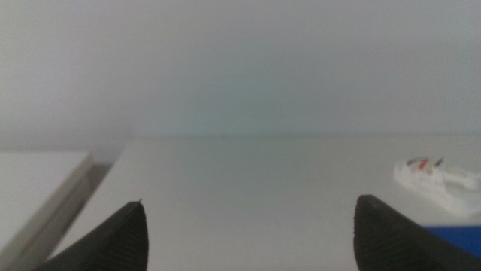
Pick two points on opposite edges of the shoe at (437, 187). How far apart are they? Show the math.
True size: about 5.4 cm
Edge pixels: (432, 201), (447, 166)
Size in the image = sqrt((447 - 432)^2 + (201 - 166)^2) = 38 px
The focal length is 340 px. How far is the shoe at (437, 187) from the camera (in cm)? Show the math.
Depth = focal length * true size / size in the image = 340 * 5.4 / 38 = 48.3 cm
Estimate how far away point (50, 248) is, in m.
0.449
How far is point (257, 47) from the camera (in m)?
0.573
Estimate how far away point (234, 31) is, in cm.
56.3
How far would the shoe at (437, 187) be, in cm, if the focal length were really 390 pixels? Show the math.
Depth = focal length * true size / size in the image = 390 * 5.4 / 38 = 55.4 cm
